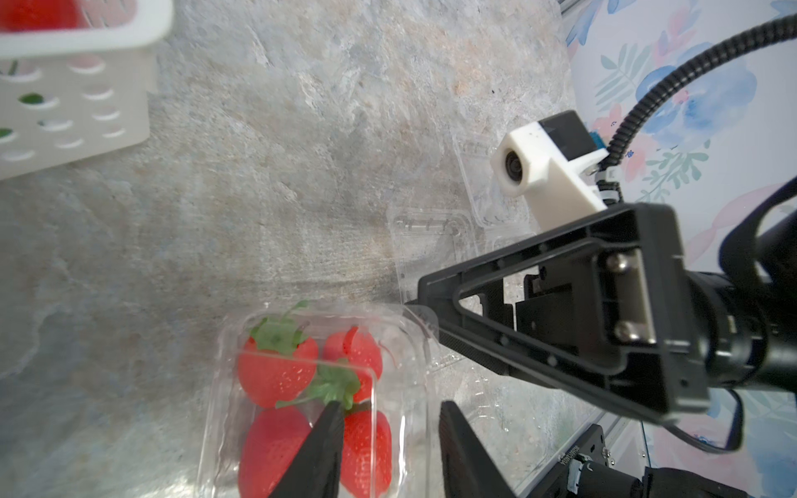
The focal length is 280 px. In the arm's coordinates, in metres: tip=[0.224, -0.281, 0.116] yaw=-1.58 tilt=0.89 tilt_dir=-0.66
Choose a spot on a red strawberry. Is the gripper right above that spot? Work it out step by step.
Red strawberry: pixel (355, 462)
Spot straight below the gripper: (362, 397)
Offset right in the picture ~ -0.001 m
Offset up in the picture ~ -0.023 m
Picture right, in the arm's axes = (cos(yaw), sin(yaw)) = (cos(-1.58), sin(-1.58)) = (-0.009, -1.000)
Picture up, in the arm's axes = (-sin(yaw), cos(yaw)) = (1.000, -0.009)
Move = offset right * picture right + offset up * picture up = -0.001 * (-0.009, -1.000) + (-0.023) * (1.000, -0.009) = (-0.023, 0.001) m
New position = tip + move = (0.224, -0.281) + (-0.023, 0.001) = (0.201, -0.280) m
Distance to move = sqrt((-0.023)**2 + 0.001**2) = 0.023 m
Lined up (within 0.02 m)? 0.023 >= 0.02, so no
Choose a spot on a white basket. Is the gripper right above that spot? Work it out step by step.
White basket: pixel (73, 94)
Spot straight below the gripper: (362, 397)
Offset right in the picture ~ -0.099 m
Offset up in the picture ~ 0.098 m
Picture right, in the arm's axes = (cos(yaw), sin(yaw)) = (cos(-1.58), sin(-1.58)) = (-0.009, -1.000)
Picture up, in the arm's axes = (-sin(yaw), cos(yaw)) = (1.000, -0.009)
Move = offset right * picture right + offset up * picture up = -0.099 * (-0.009, -1.000) + 0.098 * (1.000, -0.009) = (0.099, 0.098) m
New position = tip + move = (0.224, -0.281) + (0.099, 0.098) = (0.323, -0.183) m
Distance to move = sqrt(0.099**2 + 0.098**2) = 0.139 m
Lined up (within 0.02 m)? 0.139 >= 0.02, so no
